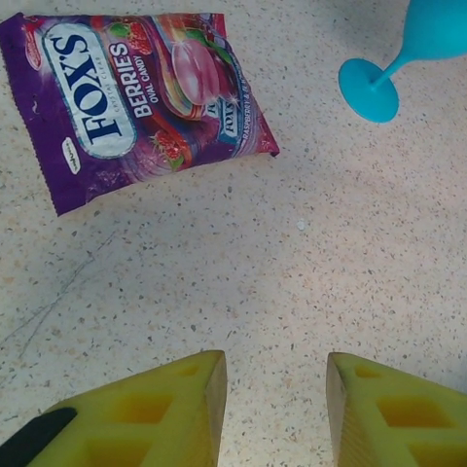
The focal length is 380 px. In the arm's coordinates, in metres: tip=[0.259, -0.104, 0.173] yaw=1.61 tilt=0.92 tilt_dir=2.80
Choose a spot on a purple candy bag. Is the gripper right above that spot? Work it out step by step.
Purple candy bag: pixel (135, 98)
Going straight down, the gripper lands at: (160, 371)
Gap right in the picture ~ -0.040 m
Gap up in the picture ~ 0.171 m
Picture right, in the arm's axes = (cos(yaw), sin(yaw)) = (cos(1.61), sin(1.61)) = (-0.039, 0.999)
Picture up, in the arm's axes = (-sin(yaw), cos(yaw)) = (-0.999, -0.039)
Move = gap right * picture right + gap up * picture up = -0.040 * (-0.039, 0.999) + 0.171 * (-0.999, -0.039) = (-0.169, -0.047) m
Target = tip + move = (0.259, -0.104) + (-0.169, -0.047) = (0.090, -0.151) m
Distance to move = sqrt((-0.169)**2 + (-0.047)**2) = 0.175 m
Lined up (within 0.02 m)? 0.175 >= 0.02, so no
